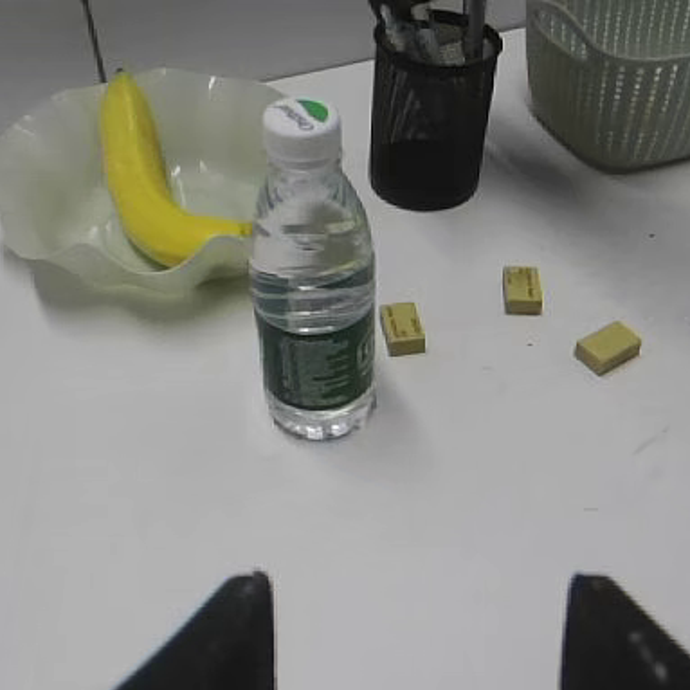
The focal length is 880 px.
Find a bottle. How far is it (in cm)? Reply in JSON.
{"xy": [310, 265], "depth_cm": 37.1}
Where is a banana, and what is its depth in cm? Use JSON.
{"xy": [166, 233], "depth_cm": 52.3}
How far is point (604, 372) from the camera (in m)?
0.493
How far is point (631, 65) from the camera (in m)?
0.561
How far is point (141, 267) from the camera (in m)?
0.547
